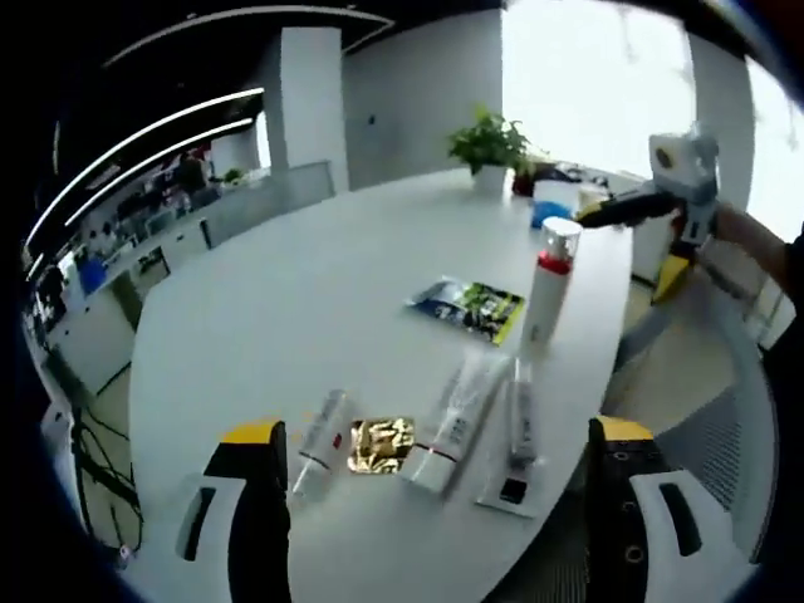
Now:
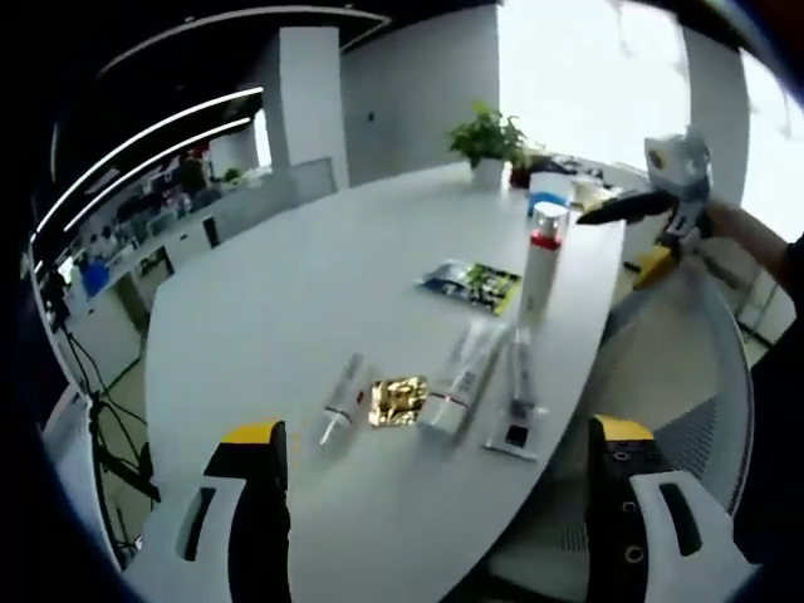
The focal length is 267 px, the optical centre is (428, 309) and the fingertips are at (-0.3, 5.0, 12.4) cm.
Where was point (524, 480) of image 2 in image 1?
[519, 540]
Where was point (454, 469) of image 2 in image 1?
[442, 525]
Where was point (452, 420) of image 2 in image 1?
[438, 475]
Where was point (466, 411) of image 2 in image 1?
[455, 464]
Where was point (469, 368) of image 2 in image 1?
[460, 413]
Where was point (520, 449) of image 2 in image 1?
[517, 505]
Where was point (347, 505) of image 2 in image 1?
[325, 554]
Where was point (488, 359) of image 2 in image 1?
[483, 401]
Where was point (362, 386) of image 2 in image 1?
[340, 427]
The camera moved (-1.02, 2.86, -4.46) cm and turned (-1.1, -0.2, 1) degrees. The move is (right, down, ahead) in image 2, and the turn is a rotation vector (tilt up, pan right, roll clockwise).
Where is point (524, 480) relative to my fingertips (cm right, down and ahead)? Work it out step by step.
In image 1: (519, 540)
Lens distortion: too large to triangulate
Depth by eye ≈ 20.0 cm
Right of the camera ≈ 9.0 cm
Down from the camera ≈ 15.9 cm
From the fingertips = (right, down, depth) - fingertips = (9.0, 15.9, 20.0) - (-0.3, 5.0, 12.4) = (9.3, 10.9, 7.6) cm
Is that point where the fingertips would close? no
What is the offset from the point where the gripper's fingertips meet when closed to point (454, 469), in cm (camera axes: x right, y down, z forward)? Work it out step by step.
In image 1: (442, 525)
Lens distortion: too large to triangulate
Depth by eye ≈ 21.9 cm
Right of the camera ≈ 2.4 cm
Down from the camera ≈ 15.1 cm
From the fingertips = (right, down, depth) - fingertips = (2.4, 15.1, 21.9) - (-0.3, 5.0, 12.4) = (2.7, 10.1, 9.5) cm
Is that point where the fingertips would close? no
